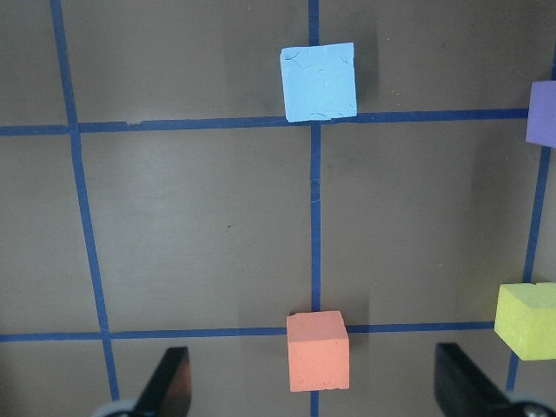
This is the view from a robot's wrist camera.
The physical width of the block @ (x=317, y=334) comes out to 2.4 inches.
